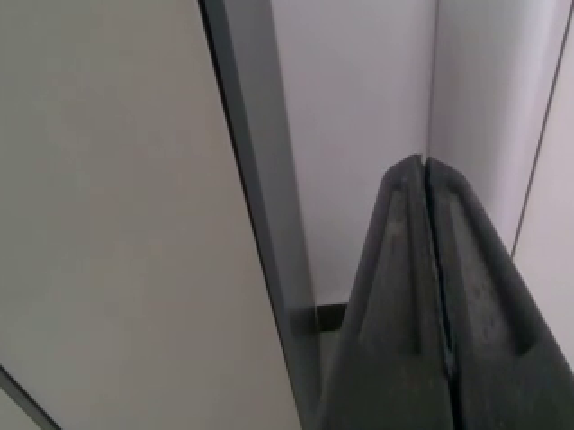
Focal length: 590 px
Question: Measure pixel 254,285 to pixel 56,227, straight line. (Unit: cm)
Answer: 14.9cm

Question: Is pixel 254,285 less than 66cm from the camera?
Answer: Yes

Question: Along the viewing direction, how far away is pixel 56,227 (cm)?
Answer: 43.1cm

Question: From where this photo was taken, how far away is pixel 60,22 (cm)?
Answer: 31.9cm

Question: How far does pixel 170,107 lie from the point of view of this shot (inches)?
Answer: 14.1in

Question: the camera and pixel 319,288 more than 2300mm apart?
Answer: No

